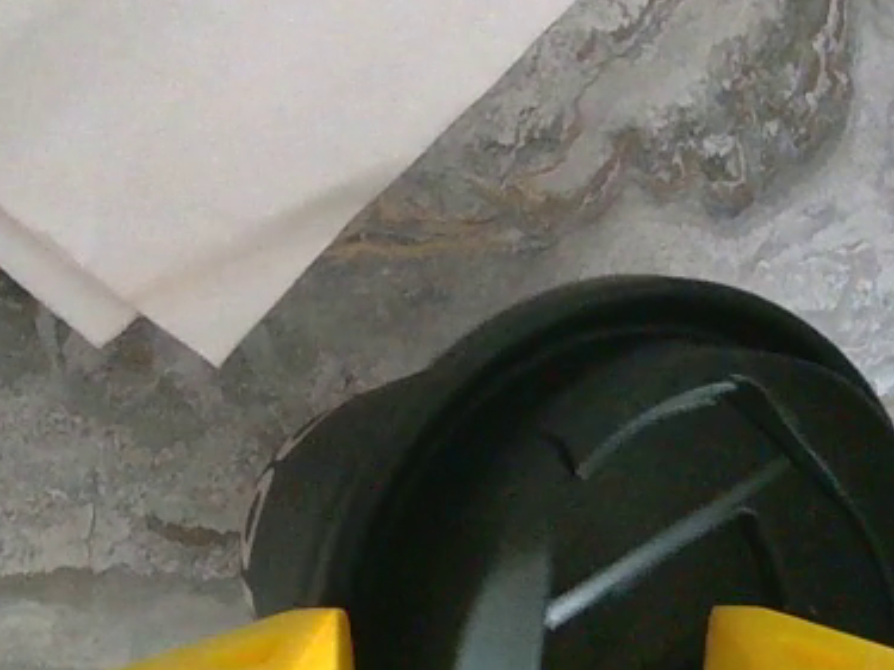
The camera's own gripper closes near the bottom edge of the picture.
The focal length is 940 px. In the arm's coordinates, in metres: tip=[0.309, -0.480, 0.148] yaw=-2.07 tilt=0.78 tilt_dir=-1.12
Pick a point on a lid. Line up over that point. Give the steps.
Lid: pixel (671, 528)
Spot straight below the gripper: (524, 662)
Error right in the picture ≈ 0.018 m
Error up in the picture ≈ 0.012 m
Picture right, in the arm's axes = (cos(yaw), sin(yaw)) = (cos(-2.07), sin(-2.07)) = (-0.479, -0.878)
Picture up, in the arm's axes = (-sin(yaw), cos(yaw)) = (0.878, -0.479)
Move = error right * picture right + error up * picture up = 0.018 * (-0.479, -0.878) + 0.012 * (0.878, -0.479) = (0.002, -0.022) m
Goal = tip + move = (0.309, -0.480) + (0.002, -0.022) = (0.311, -0.502) m
Length of the move = sqrt(0.002^2 + (-0.022)^2) = 0.022 m
Lined up to begin with (within 0.02 m)? 0.022 >= 0.02, so no
